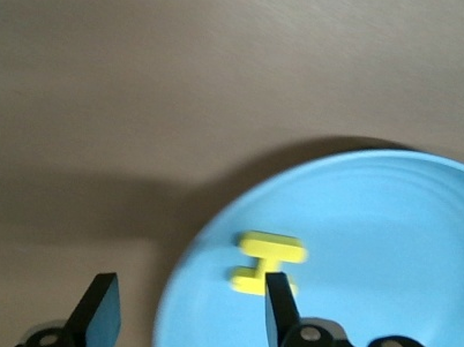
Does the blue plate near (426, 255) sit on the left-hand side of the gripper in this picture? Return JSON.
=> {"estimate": false}
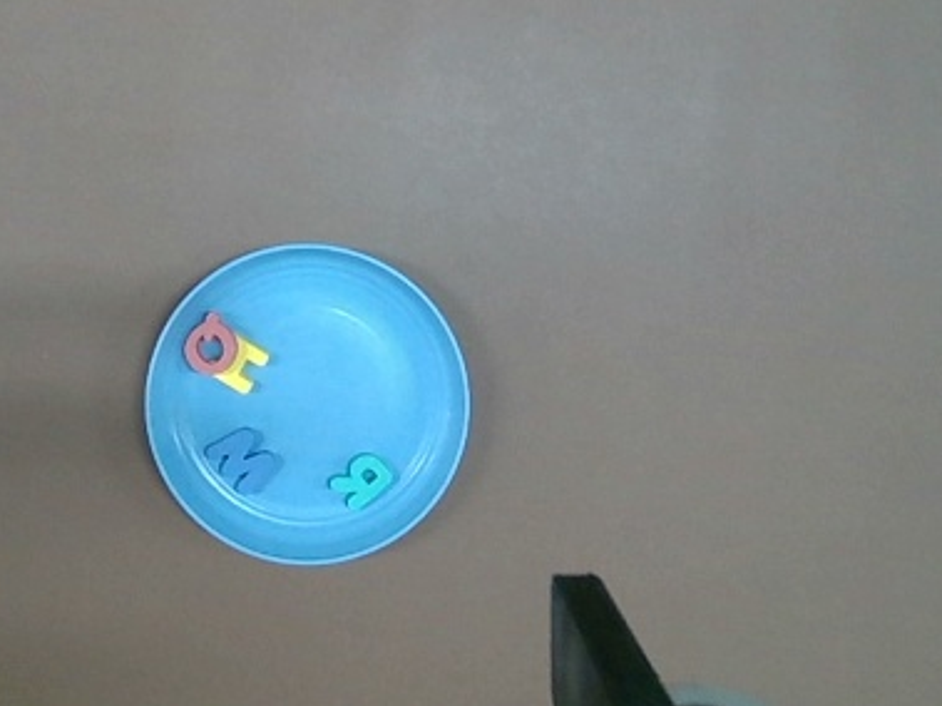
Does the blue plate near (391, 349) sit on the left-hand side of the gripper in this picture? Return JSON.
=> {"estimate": false}
